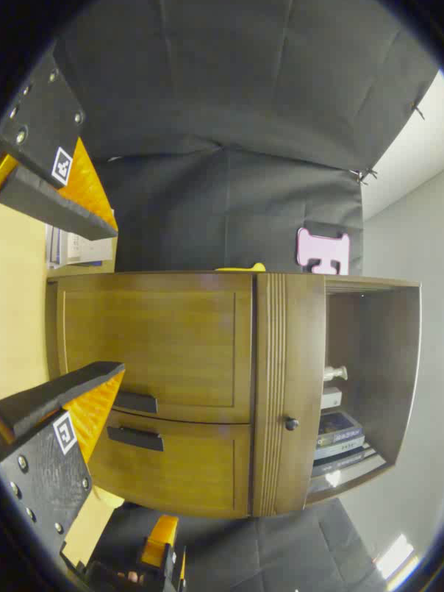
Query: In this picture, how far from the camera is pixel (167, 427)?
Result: approximately 317 mm
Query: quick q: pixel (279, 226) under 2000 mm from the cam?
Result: yes
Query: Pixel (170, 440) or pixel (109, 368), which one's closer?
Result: pixel (109, 368)
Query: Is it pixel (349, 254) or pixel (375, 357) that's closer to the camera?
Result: pixel (375, 357)
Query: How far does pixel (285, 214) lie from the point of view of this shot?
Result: approximately 1005 mm
